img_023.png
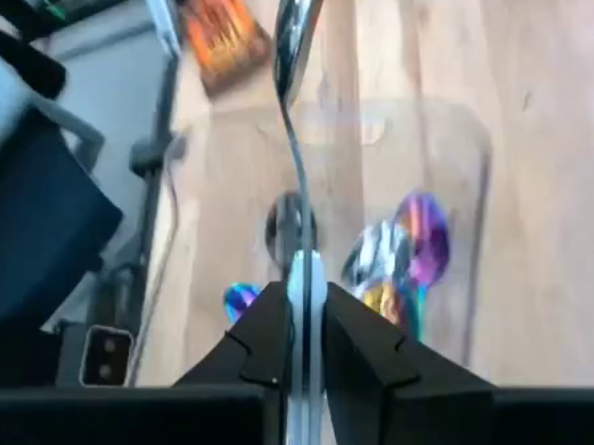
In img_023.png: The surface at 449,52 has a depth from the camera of 32.9 centimetres.
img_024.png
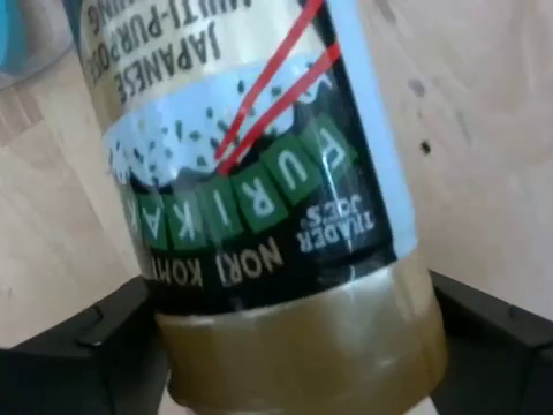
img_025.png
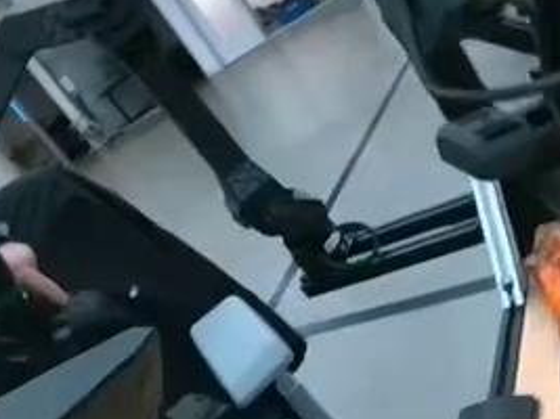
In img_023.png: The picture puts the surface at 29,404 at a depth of 3.3 centimetres.
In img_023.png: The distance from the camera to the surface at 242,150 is 37.0 centimetres.
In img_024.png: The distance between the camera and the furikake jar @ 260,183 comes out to 6.3 centimetres.
